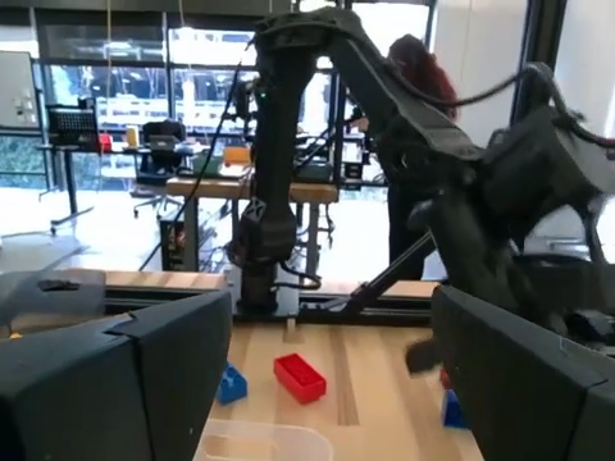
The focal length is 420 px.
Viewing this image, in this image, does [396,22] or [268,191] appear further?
[396,22]

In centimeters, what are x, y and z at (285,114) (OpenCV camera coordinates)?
(-2.9, -14.5, 52.0)

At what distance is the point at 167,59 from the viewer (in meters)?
3.902

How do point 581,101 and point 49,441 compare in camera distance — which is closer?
point 49,441

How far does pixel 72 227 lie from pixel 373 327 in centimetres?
394.7

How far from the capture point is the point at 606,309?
0.857 feet

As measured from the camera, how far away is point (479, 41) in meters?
3.637

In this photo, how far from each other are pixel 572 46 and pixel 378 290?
13.394ft

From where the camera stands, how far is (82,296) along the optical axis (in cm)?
57.4

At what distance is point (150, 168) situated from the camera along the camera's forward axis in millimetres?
3566

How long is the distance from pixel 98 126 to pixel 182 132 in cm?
79.7

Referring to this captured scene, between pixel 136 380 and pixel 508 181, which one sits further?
pixel 508 181

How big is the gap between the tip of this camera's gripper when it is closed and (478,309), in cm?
3.7

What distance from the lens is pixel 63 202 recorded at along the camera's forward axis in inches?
166.57

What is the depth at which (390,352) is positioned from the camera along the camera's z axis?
56.3cm

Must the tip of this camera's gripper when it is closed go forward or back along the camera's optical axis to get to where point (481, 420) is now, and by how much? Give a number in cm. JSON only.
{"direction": "back", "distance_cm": 2.5}

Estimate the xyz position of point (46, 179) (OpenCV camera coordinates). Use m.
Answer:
(-2.790, -0.542, 4.306)

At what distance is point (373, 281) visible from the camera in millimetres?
635

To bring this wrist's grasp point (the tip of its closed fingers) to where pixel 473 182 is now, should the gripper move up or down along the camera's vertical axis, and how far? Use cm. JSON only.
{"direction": "up", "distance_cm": 5.8}

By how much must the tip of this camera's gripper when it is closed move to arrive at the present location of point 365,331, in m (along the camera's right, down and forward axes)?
(0.080, 0.130, 0.509)

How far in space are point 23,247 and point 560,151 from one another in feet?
12.814

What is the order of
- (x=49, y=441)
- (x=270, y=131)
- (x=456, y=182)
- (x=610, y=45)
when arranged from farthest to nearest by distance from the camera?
(x=610, y=45)
(x=270, y=131)
(x=456, y=182)
(x=49, y=441)

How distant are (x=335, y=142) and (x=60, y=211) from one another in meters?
3.170

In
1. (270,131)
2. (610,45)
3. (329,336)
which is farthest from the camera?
(610,45)

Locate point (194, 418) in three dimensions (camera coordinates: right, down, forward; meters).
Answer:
(-0.022, 0.037, 0.079)

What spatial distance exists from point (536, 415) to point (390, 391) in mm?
448

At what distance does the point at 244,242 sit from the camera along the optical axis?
1.952 feet
